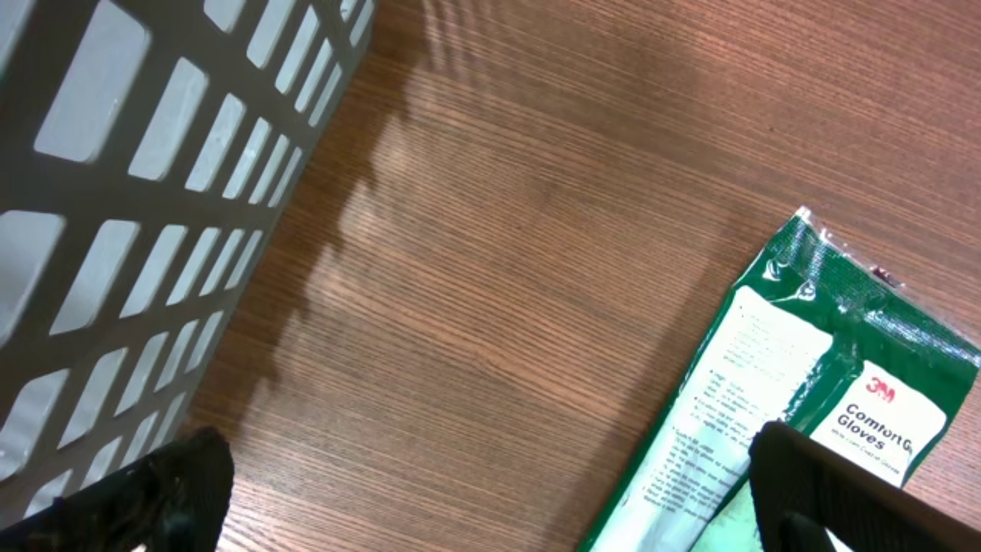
Would the gripper still be short of the packet at (825, 358) after advancing 30 cm in the direction it points? True or false? -> false
Left or right: where is the packet at (825, 358) relative to the jaws? -> right
